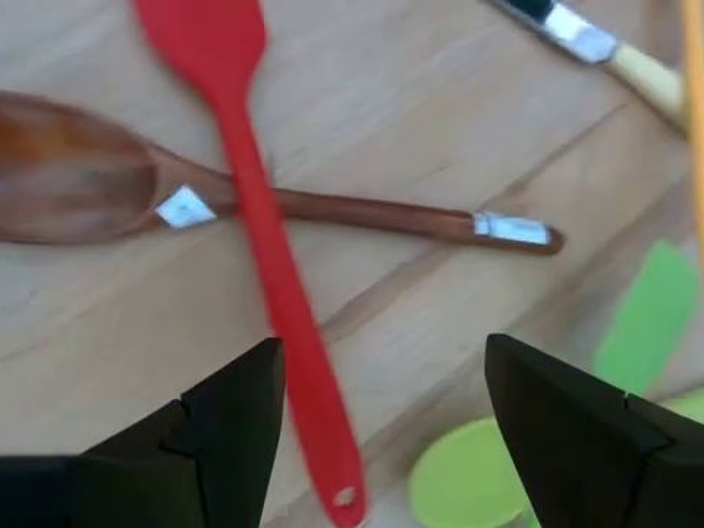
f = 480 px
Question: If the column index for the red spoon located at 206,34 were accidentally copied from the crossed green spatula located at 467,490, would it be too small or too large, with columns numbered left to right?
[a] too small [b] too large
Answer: b

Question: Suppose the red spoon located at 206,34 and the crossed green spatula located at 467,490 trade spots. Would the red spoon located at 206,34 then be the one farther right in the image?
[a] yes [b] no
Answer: a

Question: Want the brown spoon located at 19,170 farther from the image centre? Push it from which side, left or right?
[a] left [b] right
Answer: b

